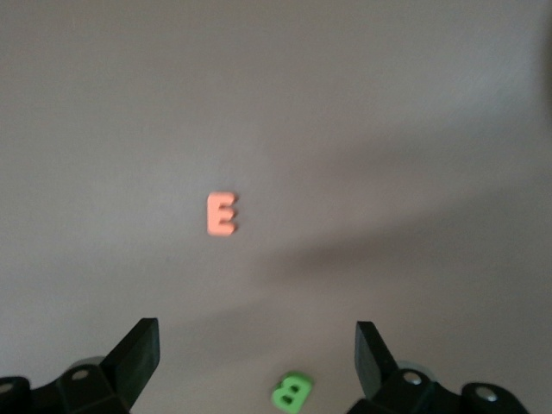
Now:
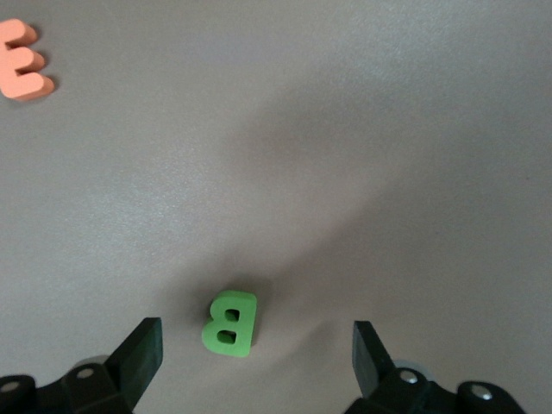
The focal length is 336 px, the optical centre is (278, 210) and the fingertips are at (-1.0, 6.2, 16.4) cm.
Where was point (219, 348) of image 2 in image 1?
[279, 406]
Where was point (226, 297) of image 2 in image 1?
[291, 378]
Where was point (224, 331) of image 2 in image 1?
[285, 396]
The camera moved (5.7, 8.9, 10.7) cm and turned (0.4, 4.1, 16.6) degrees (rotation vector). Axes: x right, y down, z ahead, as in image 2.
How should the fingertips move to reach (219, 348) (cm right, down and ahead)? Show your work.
Same point in image 1: (279, 406)
Lens distortion: small
Without the rotation = (279, 406) rotated by (-0.4, -4.1, -16.6) degrees = (312, 403)
Shift in x = 312 - 219 = 93 px
Pixels from centre = 312 - 278 = 34 px
Depth = (focal length * move right - pixels from centre * move ahead) / shift = (336 * 5.7 - 34 * 10.7) / 93 = (1915.2 - 363.8) / 93 = 1551.4 / 93 = 16.7 cm
Right of the camera = (x - centre x) * depth / focal length = (219 - 278) * 16.7 / 336 = -2.9 cm
Down from the camera = (y - centre y) * depth / focal length = (348 - 210) * 16.7 / 336 = 6.9 cm
Offset = (right, down, depth) - fingertips = (-2.9, 6.9, 16.7) - (-1.0, 6.2, 16.4) = (-1.9, 0.7, 0.3) cm
Is that point where the fingertips would close? yes
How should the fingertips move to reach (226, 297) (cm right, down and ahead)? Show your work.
Same point in image 1: (291, 378)
Lens distortion: small
Without the rotation = (291, 378) rotated by (-0.4, -4.1, -16.6) degrees = (315, 373)
Shift in x = 315 - 226 = 89 px
Pixels from centre = 315 - 278 = 37 px
Depth = (focal length * move right - pixels from centre * move ahead) / shift = (336 * 5.7 - 37 * 10.7) / 89 = (1915.2 - 395.9) / 89 = 1519.3 / 89 = 17.1 cm
Right of the camera = (x - centre x) * depth / focal length = (226 - 278) * 17.1 / 336 = -2.6 cm
Down from the camera = (y - centre y) * depth / focal length = (297 - 210) * 17.1 / 336 = 4.4 cm
Offset = (right, down, depth) - fingertips = (-2.6, 4.4, 17.1) - (-1.0, 6.2, 16.4) = (-1.6, -1.8, 0.7) cm
Is that point where the fingertips would close? maybe
